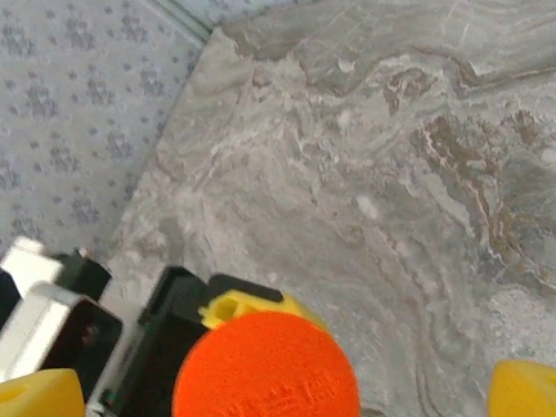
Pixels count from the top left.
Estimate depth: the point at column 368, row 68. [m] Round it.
About 0.51 m.
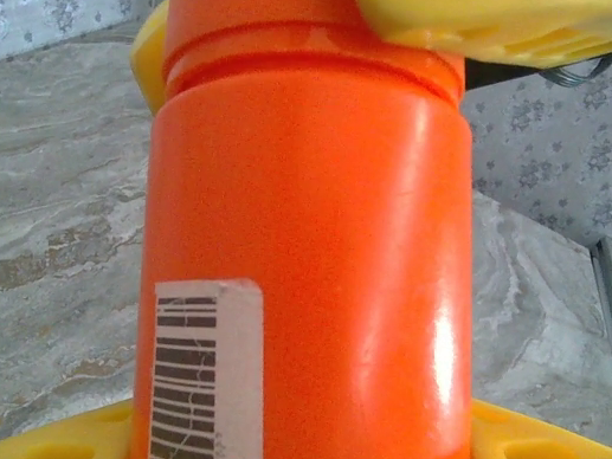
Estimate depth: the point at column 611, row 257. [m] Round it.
About 0.64 m.
